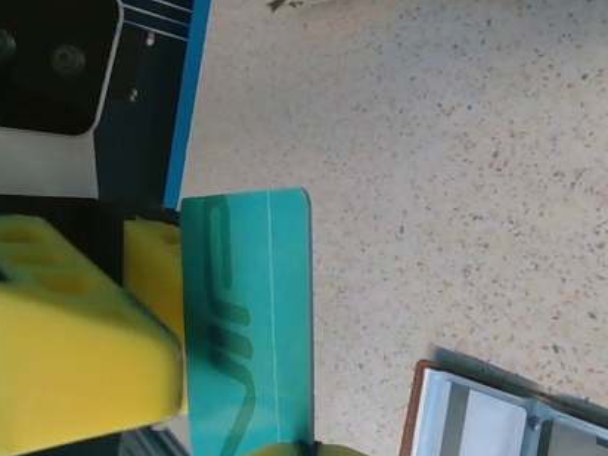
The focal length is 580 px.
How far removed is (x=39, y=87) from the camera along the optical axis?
6.30 inches

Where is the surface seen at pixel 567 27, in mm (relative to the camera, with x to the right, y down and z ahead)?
(143, -109, 319)

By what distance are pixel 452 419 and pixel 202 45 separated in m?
0.57

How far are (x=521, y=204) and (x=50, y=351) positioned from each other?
28.5 centimetres

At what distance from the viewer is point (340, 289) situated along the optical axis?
450 millimetres

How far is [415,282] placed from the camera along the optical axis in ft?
1.27

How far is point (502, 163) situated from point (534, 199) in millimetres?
33

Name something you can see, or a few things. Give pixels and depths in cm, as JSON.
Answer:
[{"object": "teal credit card", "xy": [250, 322], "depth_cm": 10.3}]

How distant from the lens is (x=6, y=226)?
130 millimetres

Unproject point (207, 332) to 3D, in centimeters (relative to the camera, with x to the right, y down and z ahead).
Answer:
(-1.9, 2.1, 11.4)

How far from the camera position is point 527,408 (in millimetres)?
299

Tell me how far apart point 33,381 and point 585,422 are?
260mm

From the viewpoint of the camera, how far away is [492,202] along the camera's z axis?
34.5 centimetres

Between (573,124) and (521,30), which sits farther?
(521,30)

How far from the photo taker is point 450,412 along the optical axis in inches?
13.07

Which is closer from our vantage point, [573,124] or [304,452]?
[304,452]

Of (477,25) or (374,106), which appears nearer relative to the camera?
(477,25)

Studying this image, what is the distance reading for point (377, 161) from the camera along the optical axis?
432 mm
